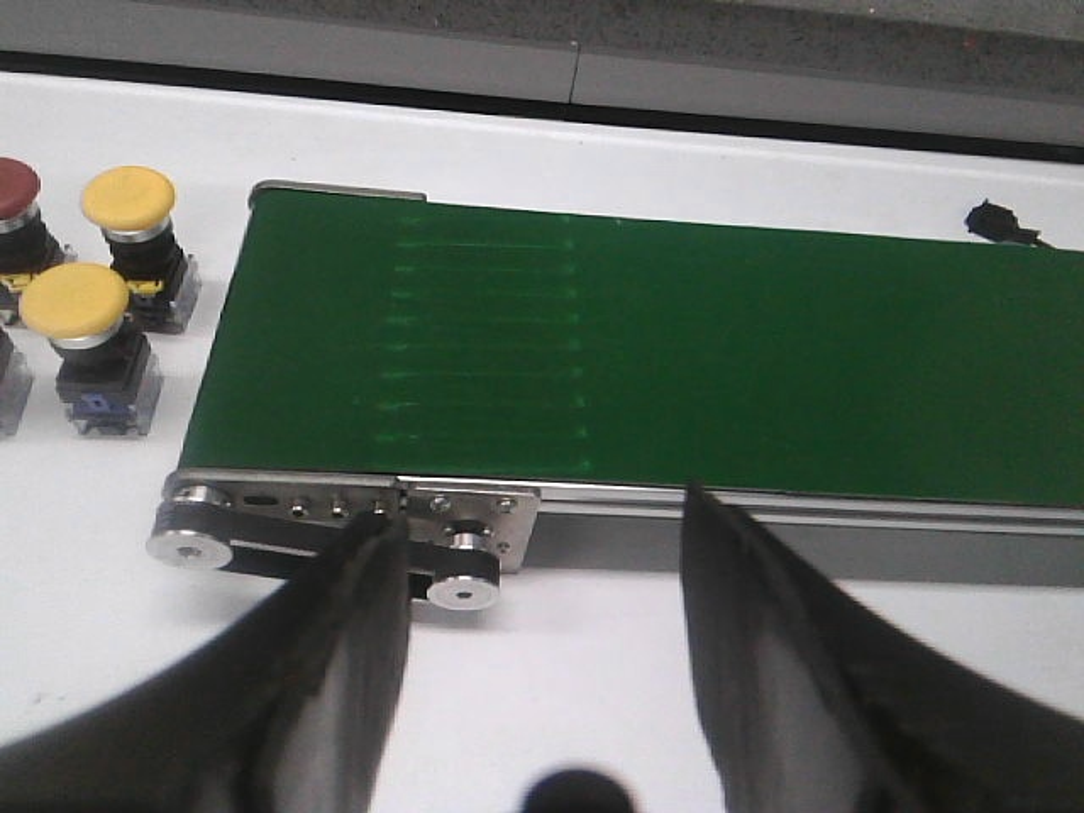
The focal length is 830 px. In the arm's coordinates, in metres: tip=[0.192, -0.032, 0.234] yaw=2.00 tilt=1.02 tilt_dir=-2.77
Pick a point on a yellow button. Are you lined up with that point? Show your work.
Yellow button: pixel (129, 199)
Going straight down, the gripper lands: below the picture
Gap right in the picture ~ -0.163 m
Gap up in the picture ~ 0.236 m
Picture right, in the arm's axes = (cos(yaw), sin(yaw)) = (cos(2.00), sin(2.00)) = (-0.416, 0.909)
Picture up, in the arm's axes = (-sin(yaw), cos(yaw)) = (-0.909, -0.416)
Move = gap right * picture right + gap up * picture up = -0.163 * (-0.416, 0.909) + 0.236 * (-0.909, -0.416) = (-0.147, -0.246) m
New position = tip + move = (0.192, -0.032) + (-0.147, -0.246) = (0.045, -0.278) m
Length of the move = sqrt((-0.147)**2 + (-0.246)**2) = 0.287 m
Lined up (within 0.02 m)? 0.287 >= 0.02, so no
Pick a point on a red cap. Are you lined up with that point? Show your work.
Red cap: pixel (21, 185)
Going straight down, the gripper lands: below the picture
Gap right in the picture ~ -0.210 m
Gap up in the picture ~ 0.239 m
Picture right, in the arm's axes = (cos(yaw), sin(yaw)) = (cos(2.00), sin(2.00)) = (-0.416, 0.909)
Picture up, in the arm's axes = (-sin(yaw), cos(yaw)) = (-0.909, -0.416)
Move = gap right * picture right + gap up * picture up = -0.210 * (-0.416, 0.909) + 0.239 * (-0.909, -0.416) = (-0.130, -0.290) m
New position = tip + move = (0.192, -0.032) + (-0.130, -0.290) = (0.062, -0.322) m
Length of the move = sqrt((-0.130)**2 + (-0.290)**2) = 0.318 m
Lined up (within 0.02 m)? 0.318 >= 0.02, so no
